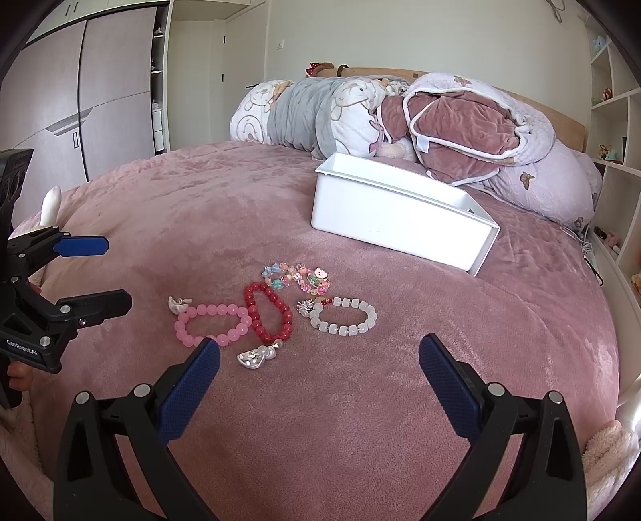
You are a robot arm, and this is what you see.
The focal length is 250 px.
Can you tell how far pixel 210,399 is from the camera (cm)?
16.5
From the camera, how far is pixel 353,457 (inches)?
5.4
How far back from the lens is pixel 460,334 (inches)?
9.3
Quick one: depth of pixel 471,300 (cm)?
28.6
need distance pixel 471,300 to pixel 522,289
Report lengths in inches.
5.7
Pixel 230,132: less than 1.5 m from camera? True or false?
true
